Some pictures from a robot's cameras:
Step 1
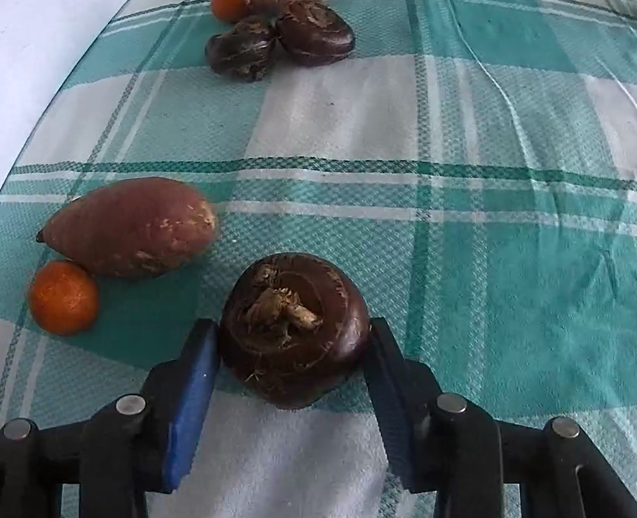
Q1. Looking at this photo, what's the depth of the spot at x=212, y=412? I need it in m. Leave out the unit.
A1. 0.127

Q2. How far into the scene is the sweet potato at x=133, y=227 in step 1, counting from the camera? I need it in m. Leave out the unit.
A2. 0.125

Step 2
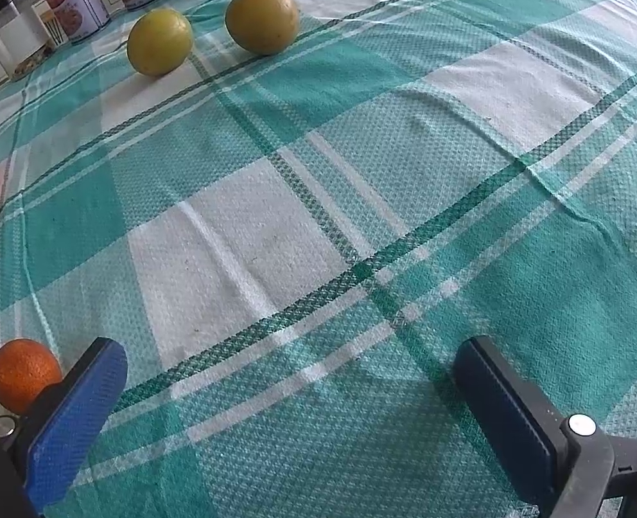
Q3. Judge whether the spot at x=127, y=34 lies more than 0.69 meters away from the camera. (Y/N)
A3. N

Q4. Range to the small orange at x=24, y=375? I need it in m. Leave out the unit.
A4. 0.114

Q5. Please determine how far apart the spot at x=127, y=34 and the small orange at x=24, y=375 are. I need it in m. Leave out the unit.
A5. 0.372

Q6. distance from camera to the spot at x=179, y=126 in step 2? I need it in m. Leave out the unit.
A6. 0.211

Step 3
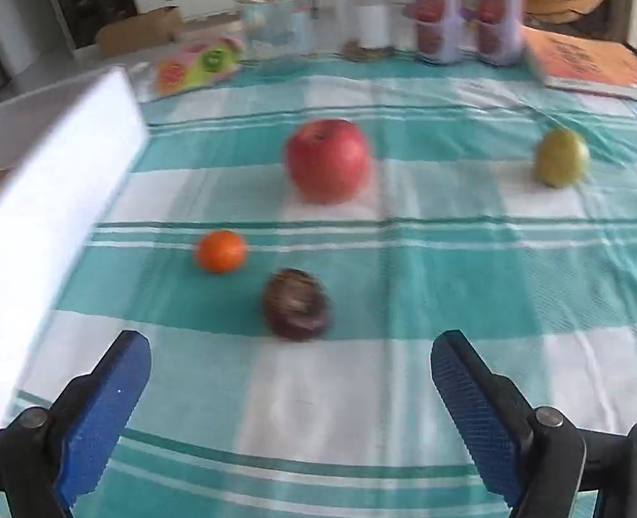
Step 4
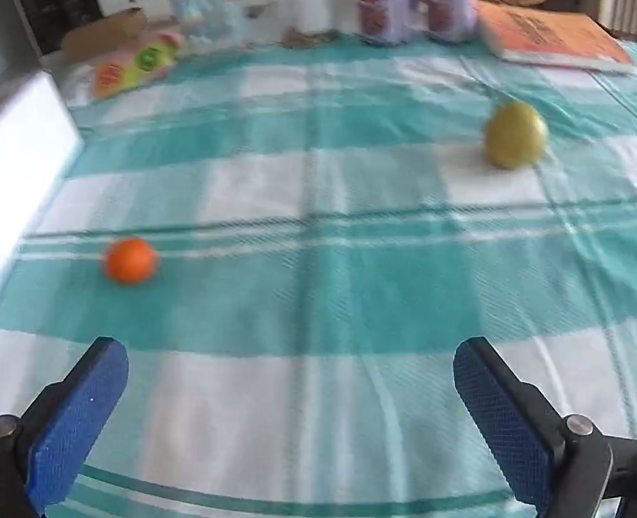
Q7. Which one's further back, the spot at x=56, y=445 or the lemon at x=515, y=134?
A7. lemon at x=515, y=134

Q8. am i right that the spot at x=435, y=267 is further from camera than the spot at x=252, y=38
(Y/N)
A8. N

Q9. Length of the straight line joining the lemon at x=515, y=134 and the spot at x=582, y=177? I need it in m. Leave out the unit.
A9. 0.072

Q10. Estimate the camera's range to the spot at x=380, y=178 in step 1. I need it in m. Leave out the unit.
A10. 0.157

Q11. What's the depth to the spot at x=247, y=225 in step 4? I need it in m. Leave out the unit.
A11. 0.261

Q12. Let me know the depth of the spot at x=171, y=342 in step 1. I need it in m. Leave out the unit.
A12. 0.140

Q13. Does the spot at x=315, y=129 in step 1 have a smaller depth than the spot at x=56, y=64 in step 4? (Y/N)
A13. Y

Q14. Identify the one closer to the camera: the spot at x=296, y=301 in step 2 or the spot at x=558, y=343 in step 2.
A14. spot at x=558, y=343 in step 2

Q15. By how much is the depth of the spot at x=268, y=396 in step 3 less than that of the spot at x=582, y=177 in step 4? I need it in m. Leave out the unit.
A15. 0.042

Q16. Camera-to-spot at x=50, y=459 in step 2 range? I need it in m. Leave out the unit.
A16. 0.061

